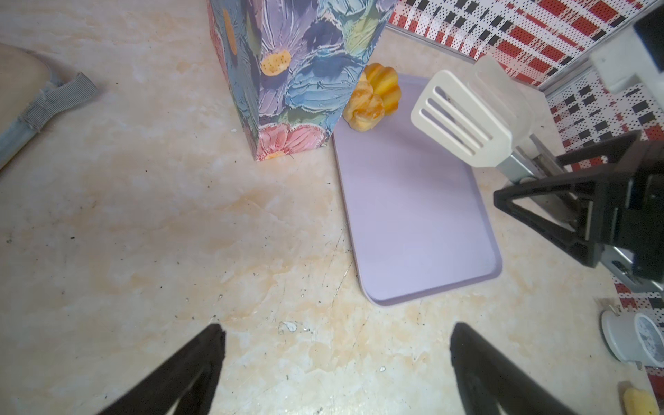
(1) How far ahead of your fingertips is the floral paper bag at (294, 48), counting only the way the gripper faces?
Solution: Roughly 16 centimeters ahead of the tips.
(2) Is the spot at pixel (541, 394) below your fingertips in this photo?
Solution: Yes.
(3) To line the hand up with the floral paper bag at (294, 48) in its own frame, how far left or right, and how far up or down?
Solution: Move the gripper 3 centimeters left and 11 centimeters up.
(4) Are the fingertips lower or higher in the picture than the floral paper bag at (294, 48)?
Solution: The fingertips are lower in the picture.
